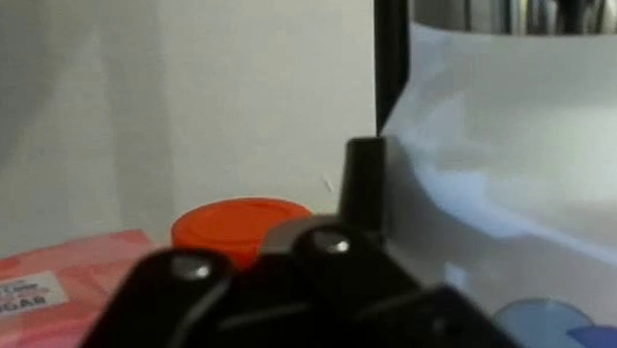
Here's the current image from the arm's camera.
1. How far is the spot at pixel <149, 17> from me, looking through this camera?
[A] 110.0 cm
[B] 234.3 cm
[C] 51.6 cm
C
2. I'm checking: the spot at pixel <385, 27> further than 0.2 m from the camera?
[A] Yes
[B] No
A
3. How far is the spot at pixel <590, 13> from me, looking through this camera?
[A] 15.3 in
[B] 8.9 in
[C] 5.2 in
C
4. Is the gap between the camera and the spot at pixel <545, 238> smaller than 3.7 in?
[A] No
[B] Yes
A
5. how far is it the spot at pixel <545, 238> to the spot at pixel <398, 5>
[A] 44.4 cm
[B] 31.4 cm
B
